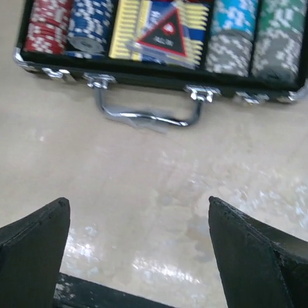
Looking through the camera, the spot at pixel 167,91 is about 30 centimetres away.
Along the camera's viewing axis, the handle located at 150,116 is 29 centimetres out.
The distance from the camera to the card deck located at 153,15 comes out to 28 centimetres.
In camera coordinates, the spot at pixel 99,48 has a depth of 29 centimetres.
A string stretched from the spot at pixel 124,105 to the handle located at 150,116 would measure 4 centimetres.
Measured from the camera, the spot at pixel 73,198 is 30 centimetres away.
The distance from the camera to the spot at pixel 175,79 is 27 centimetres.
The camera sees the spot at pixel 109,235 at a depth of 30 centimetres.
